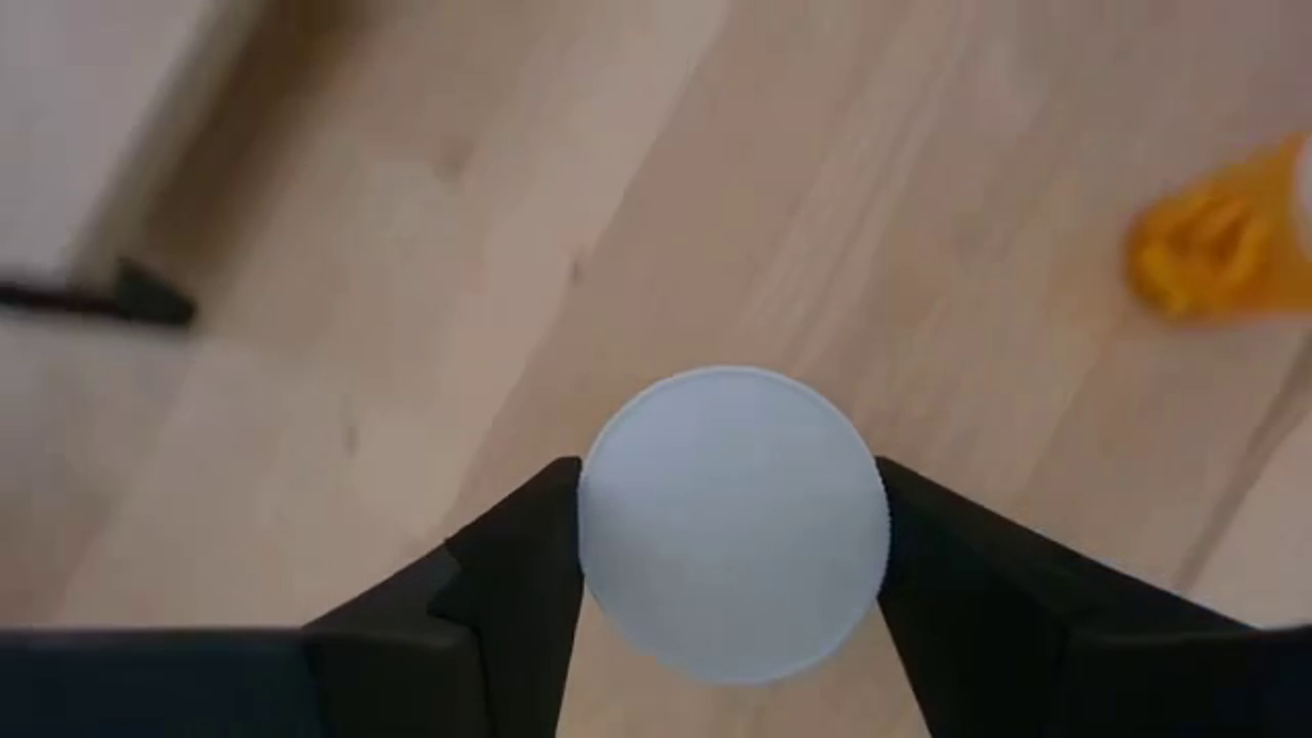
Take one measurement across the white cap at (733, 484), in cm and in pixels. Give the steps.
Physical size: about 4.3 cm
Edge pixels: (733, 367), (733, 683)
Apparent size = 683 - 367 = 316 px
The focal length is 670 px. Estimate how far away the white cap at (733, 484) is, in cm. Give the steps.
Distance from the camera = focal length * physical size / apparent size = 670 * 4.3 / 316 = 9.1 cm
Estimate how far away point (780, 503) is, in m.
0.089
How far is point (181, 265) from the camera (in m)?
0.202
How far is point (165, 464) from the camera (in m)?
0.201
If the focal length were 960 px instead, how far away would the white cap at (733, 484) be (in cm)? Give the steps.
Distance from the camera = focal length * physical size / apparent size = 960 * 4.3 / 316 = 13.1 cm
